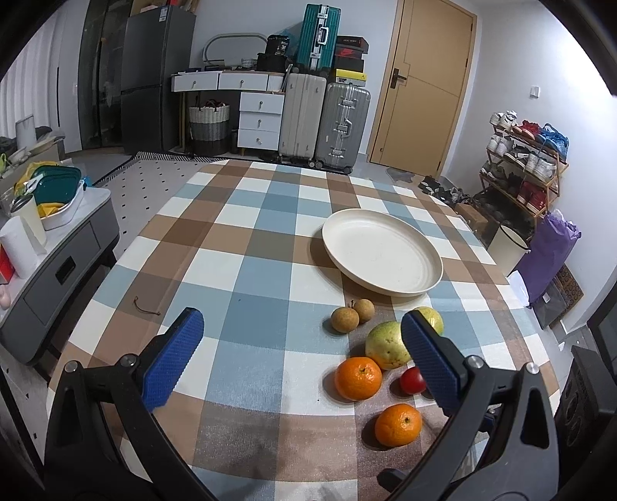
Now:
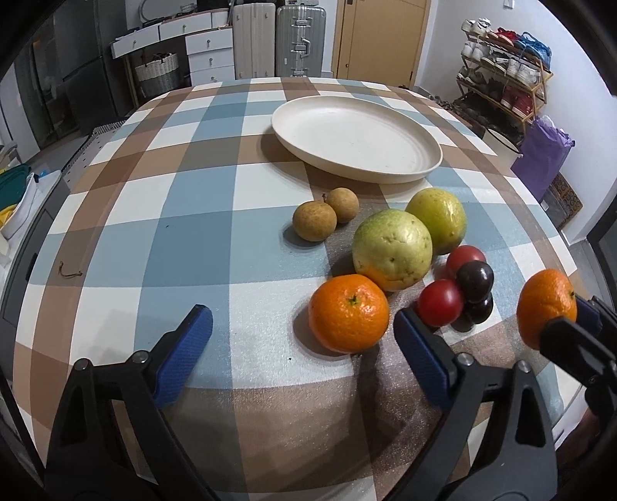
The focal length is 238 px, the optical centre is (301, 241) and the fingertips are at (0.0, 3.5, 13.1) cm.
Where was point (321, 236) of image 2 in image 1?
[347, 330]
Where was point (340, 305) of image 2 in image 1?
[355, 372]
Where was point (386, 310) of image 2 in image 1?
[380, 379]
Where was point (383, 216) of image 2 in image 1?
[387, 326]
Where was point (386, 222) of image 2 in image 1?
[389, 330]
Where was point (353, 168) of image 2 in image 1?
[374, 285]
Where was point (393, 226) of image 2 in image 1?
[392, 333]
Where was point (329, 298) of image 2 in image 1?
[349, 368]
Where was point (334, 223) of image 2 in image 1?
[357, 323]
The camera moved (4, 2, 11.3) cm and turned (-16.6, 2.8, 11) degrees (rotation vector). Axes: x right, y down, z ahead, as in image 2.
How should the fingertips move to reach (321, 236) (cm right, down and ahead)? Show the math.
In image 1: (347, 330)
Lens distortion: too large to triangulate
Estimated depth ≈ 19.5 cm
Right of the camera = (x - centre x) × depth / focal length = (321 - 301) × 19.5 / 238 = 1.6 cm
Down from the camera = (y - centre y) × depth / focal length = (236 - 241) × 19.5 / 238 = -0.4 cm
From the fingertips = (right, down, depth) - fingertips = (1.6, -0.4, 19.5) - (0.0, 3.5, 13.1) = (1.6, -3.9, 6.4) cm
Between the fingers? no
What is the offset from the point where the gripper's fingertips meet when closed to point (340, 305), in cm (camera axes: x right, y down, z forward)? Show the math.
In image 1: (355, 372)
Lens distortion: too large to triangulate
Estimated depth ≈ 13.4 cm
Right of the camera = (x - centre x) × depth / focal length = (340 - 301) × 13.4 / 238 = 2.2 cm
Down from the camera = (y - centre y) × depth / focal length = (305 - 241) × 13.4 / 238 = 3.6 cm
From the fingertips = (right, down, depth) - fingertips = (2.2, 3.6, 13.4) - (0.0, 3.5, 13.1) = (2.2, 0.1, 0.3) cm
Between the fingers? maybe
